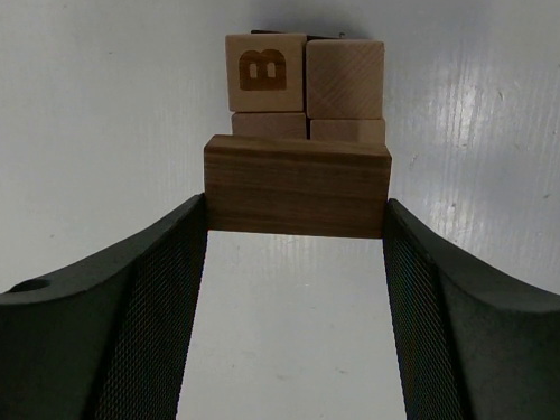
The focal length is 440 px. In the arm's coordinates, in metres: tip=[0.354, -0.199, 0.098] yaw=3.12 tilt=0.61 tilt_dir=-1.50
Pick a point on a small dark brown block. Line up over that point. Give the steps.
Small dark brown block: pixel (296, 187)
Spot straight below the gripper: (295, 206)
Offset right in the image ~ 0.001 m
Offset up in the image ~ 0.008 m
Image right, in the arm's axes = (cos(yaw), sin(yaw)) = (cos(3.12), sin(3.12)) = (-1.000, 0.022)
Image up, in the arm's axes = (-sin(yaw), cos(yaw)) = (-0.022, -1.000)
Move = offset right * image right + offset up * image up = 0.001 * (-1.000, 0.022) + 0.008 * (-0.022, -1.000) = (-0.001, -0.008) m
Target = tip + move = (0.354, -0.199) + (-0.001, -0.008) = (0.353, -0.207) m
Length of the move = sqrt((-0.001)**2 + (-0.008)**2) = 0.008 m
Lined up before moving (within 0.02 m)? 0.008 < 0.02, so yes
